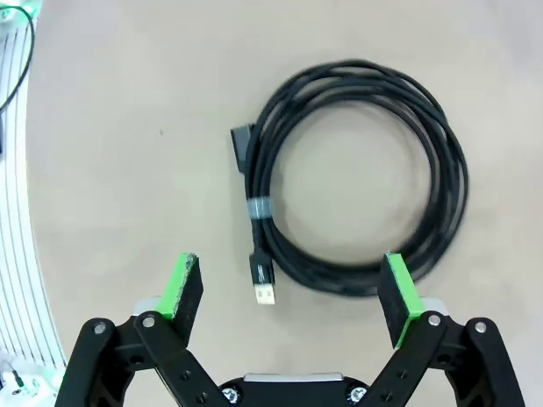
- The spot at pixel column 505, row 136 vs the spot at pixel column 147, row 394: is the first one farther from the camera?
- No
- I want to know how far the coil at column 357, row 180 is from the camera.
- I'd estimate 20.5 cm.
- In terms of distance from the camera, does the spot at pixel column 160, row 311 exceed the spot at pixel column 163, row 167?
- No
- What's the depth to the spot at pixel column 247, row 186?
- Roughly 19.8 cm from the viewpoint.
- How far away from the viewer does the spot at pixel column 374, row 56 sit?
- Estimated at 19.5 cm.
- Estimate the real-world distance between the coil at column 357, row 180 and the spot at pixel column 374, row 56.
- I get 8.8 cm.
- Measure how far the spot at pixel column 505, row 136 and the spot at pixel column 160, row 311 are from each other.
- Straight line: 25.4 cm.
